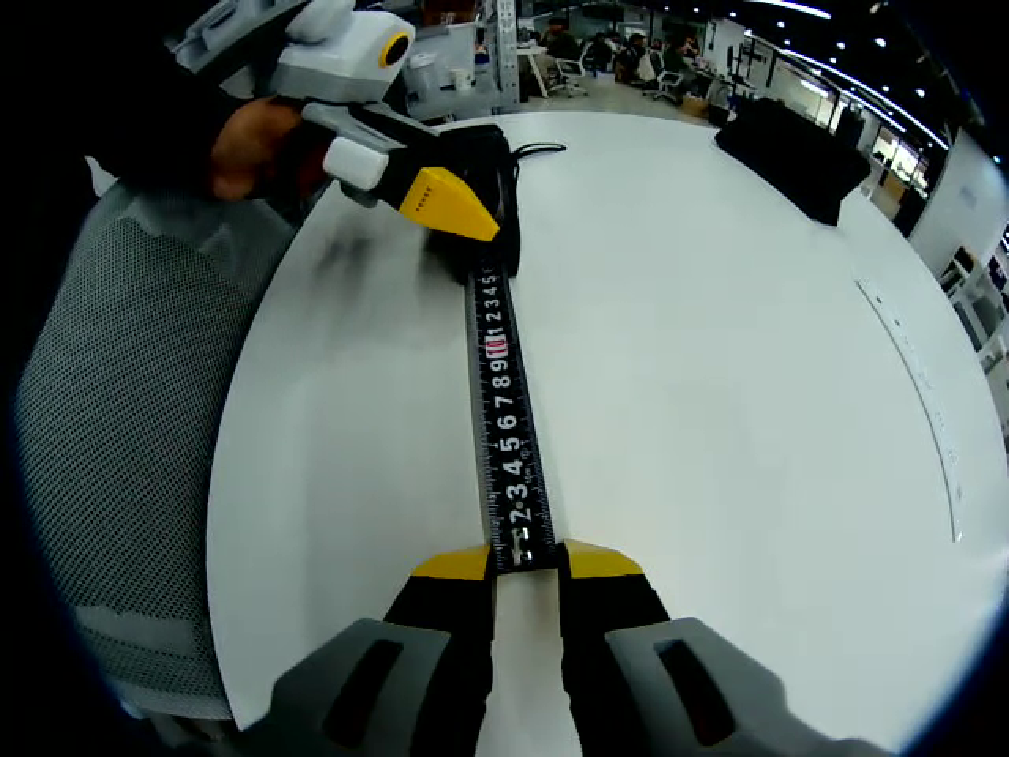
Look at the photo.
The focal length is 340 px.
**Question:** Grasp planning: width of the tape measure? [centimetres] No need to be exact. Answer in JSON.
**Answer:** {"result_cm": 2}

